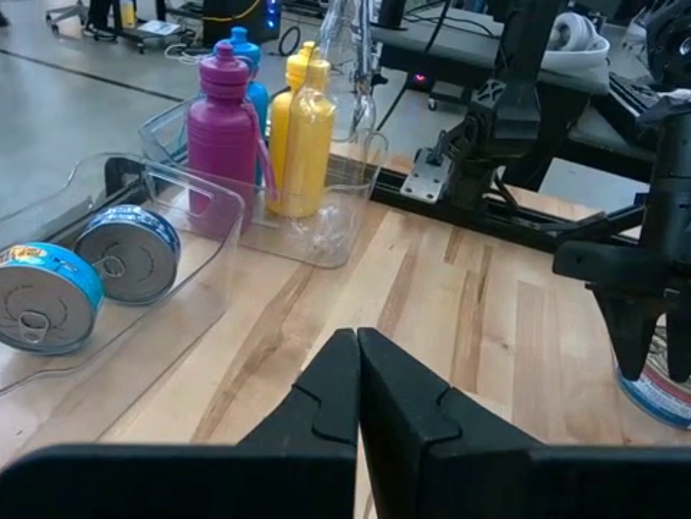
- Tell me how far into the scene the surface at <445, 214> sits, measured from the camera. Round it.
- 63 cm
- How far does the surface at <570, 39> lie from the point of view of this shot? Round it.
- 85 cm
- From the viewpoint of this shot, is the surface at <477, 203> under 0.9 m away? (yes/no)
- yes
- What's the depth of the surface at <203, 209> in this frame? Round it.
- 44 cm
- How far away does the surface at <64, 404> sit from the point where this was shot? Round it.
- 32 cm
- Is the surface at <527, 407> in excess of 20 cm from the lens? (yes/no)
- yes
